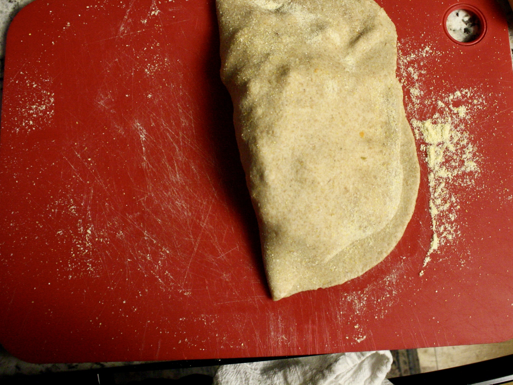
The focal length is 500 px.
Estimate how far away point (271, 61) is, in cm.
31.4
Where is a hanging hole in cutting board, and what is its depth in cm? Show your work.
Location: (464, 24)
Edges: (445, 13), (483, 35)
Size in the image = √((483 − 445)² + (35 − 13)²) = 44 px
Real size ≈ 3.2 cm
Depth = focal length × real size / size in the image = 500 × 3.2 / 44 = 36.4 cm
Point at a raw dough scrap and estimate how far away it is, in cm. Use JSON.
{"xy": [318, 127], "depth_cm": 30.7}
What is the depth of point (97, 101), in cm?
34.4
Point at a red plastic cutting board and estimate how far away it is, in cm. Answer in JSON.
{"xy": [187, 211], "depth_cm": 33.4}
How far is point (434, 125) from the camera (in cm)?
34.3
